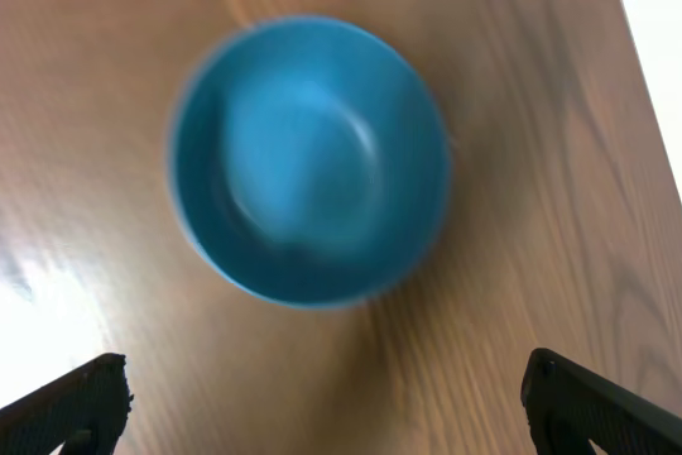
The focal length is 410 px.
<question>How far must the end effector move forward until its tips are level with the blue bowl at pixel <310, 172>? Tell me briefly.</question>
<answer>218 millimeters.</answer>
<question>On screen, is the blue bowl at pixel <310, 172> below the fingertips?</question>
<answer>No.</answer>
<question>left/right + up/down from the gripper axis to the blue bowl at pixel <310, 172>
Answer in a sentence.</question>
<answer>Shift 5 millimeters left and 24 millimeters down.</answer>
